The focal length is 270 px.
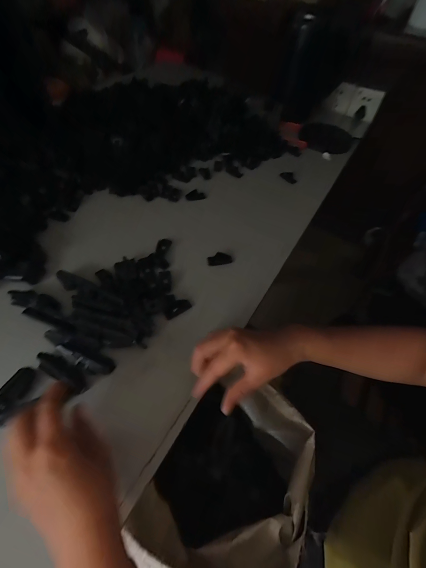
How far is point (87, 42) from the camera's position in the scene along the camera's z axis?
1.79 m

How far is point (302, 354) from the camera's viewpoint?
1.053ft

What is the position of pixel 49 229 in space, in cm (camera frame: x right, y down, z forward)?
(-28.7, -9.5, 47.8)

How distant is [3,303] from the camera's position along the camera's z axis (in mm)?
386

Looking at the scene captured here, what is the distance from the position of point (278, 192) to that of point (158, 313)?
42.2 cm

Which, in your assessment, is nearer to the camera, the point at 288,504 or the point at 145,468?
the point at 145,468

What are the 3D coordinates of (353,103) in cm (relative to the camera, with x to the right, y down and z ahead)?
(44.5, -57.0, 86.0)

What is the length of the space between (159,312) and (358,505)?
0.35 metres

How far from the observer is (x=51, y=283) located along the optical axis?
1.364 feet

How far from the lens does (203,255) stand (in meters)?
0.47

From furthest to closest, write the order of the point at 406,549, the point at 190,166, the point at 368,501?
the point at 190,166 > the point at 368,501 > the point at 406,549

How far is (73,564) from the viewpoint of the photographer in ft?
0.67

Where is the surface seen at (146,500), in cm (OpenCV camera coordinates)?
(-8.1, 26.2, 33.1)

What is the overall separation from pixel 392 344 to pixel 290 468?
0.28m

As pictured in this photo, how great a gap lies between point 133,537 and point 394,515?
0.937ft

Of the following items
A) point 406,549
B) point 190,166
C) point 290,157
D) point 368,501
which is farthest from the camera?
point 290,157

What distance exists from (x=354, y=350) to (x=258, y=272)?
0.655ft

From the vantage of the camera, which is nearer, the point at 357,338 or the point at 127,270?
the point at 357,338

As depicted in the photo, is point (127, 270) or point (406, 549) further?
point (127, 270)

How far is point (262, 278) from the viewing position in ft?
1.52

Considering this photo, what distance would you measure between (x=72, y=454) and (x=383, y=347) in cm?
34.3

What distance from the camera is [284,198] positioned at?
0.63m

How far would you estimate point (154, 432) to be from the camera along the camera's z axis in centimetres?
34.9
